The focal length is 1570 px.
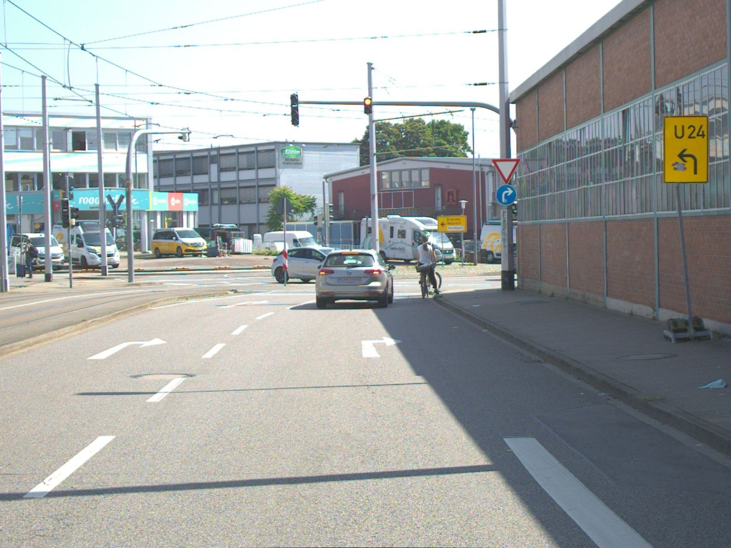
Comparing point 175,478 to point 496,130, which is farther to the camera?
point 496,130

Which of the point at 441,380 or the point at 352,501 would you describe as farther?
the point at 441,380

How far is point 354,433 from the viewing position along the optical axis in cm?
1295

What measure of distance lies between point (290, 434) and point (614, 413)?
3240mm

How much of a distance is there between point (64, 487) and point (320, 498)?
1715 millimetres

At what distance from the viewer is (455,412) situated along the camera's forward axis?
1463cm

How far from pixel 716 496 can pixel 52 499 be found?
4.04m

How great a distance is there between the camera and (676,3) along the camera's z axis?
981 inches

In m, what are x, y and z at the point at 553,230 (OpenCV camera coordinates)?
(4.92, -1.13, 41.01)

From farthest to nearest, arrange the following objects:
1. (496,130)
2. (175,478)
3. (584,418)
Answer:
1. (496,130)
2. (584,418)
3. (175,478)

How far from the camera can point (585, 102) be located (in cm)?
3489

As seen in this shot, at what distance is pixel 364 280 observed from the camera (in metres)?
38.7

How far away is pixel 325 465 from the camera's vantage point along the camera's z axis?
1106 centimetres

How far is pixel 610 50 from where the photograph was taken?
102ft

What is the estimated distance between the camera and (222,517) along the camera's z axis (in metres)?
8.94

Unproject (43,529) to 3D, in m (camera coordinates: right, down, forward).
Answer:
(-1.77, 1.40, 8.59)

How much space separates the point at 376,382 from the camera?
17.9 m

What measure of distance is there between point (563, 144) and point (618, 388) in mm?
22730

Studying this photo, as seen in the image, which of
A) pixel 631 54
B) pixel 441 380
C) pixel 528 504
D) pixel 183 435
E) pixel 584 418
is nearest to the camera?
pixel 528 504

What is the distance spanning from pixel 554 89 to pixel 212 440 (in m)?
28.7

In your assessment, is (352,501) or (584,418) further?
(584,418)

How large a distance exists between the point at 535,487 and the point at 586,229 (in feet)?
84.2

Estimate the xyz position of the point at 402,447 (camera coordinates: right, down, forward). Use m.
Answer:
(0.28, 1.33, 12.05)
